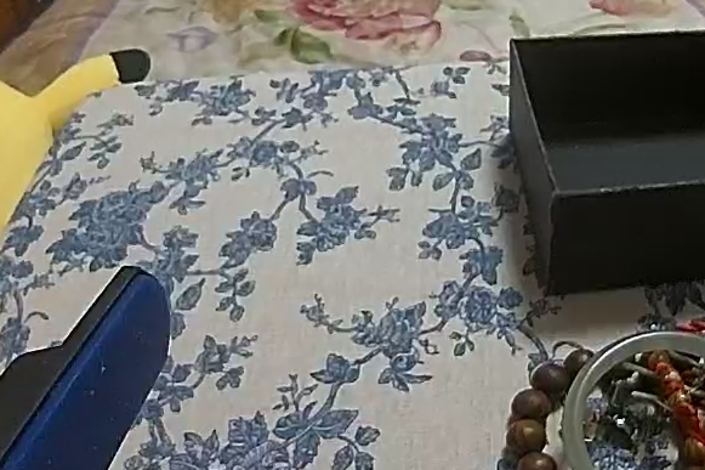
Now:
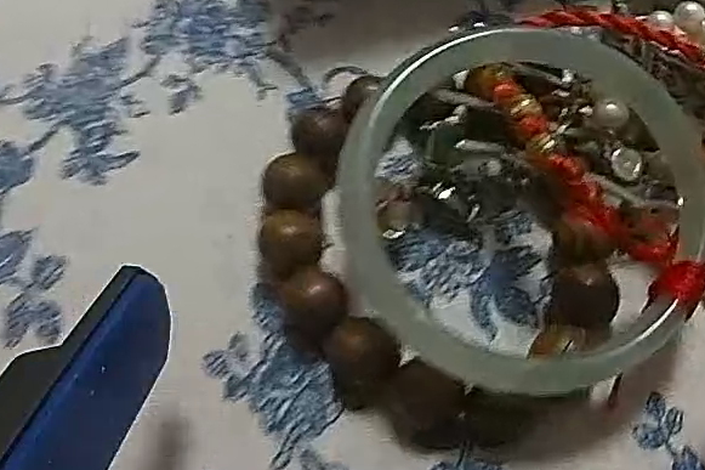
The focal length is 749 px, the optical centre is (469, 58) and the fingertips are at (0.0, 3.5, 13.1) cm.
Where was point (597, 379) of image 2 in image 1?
out of view
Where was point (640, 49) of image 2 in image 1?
out of view
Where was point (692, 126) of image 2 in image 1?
out of view
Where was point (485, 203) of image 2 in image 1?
[643, 430]
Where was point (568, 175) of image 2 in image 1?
[692, 416]
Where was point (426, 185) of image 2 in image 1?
[609, 415]
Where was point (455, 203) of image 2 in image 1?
[625, 427]
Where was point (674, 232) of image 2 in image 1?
out of view
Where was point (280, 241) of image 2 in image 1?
[521, 435]
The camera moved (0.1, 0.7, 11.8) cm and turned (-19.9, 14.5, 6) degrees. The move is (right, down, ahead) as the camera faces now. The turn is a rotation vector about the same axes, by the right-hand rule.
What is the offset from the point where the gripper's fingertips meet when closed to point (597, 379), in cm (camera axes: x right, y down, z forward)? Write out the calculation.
Match in image 1: out of view, so can't triangulate
Depth ≈ 11.9 cm
Right of the camera ≈ 2.2 cm
Down from the camera ≈ 5.5 cm
From the fingertips = (right, down, depth) − fingertips = (2.2, 5.5, 11.9) − (0.0, 3.5, 13.1) = (2.2, 2.0, -1.2) cm
Between the fingers? maybe
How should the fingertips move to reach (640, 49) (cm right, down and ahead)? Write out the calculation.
Match in image 1: out of view, so can't triangulate
Depth ≈ 15.6 cm
Right of the camera = (x − centre x) × depth ÷ focal length = (640 − 469) × 15.6 ÷ 749 = 3.6 cm
Down from the camera = (y − centre y) × depth ÷ focal length = (49 − 58) × 15.6 ÷ 749 = -0.2 cm
From the fingertips = (right, down, depth) − fingertips = (3.6, -0.2, 15.6) − (0.0, 3.5, 13.1) = (3.6, -3.7, 2.5) cm
Between the fingers? no
